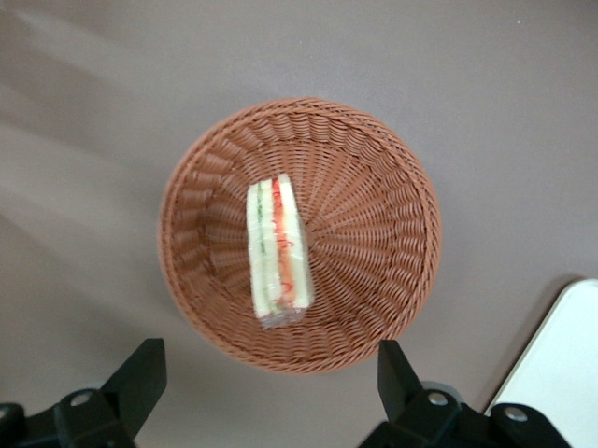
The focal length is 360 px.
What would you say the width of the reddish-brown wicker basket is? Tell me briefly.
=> Maybe 28.9 cm.
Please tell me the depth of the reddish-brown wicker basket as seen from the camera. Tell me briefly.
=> 40.8 cm from the camera.
